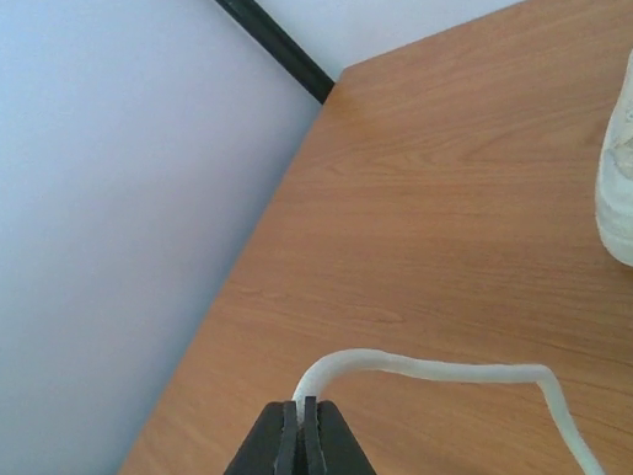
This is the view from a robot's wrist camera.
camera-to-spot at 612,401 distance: 10.4 inches
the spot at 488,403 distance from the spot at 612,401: 2.8 inches
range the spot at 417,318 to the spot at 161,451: 13.6 inches
